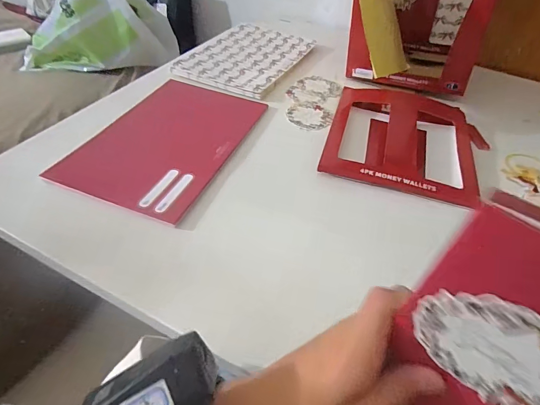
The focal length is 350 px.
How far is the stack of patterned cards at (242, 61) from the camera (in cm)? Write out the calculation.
Opposite edges: (170, 71), (315, 42)
Physical size ≈ 27.9 cm
Apparent size = √((315 - 170)² + (71 - 42)²) = 148 px
Depth = focal length · physical size / apparent size = 350 · 27.9 / 148 = 66.0 cm
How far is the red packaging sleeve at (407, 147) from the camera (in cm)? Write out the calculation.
Opposite edges: (335, 112), (489, 148)
Physical size ≈ 22.8 cm
Apparent size = √((489 - 335)² + (148 - 112)²) = 158 px
Depth = focal length · physical size / apparent size = 350 · 22.8 / 158 = 50.5 cm
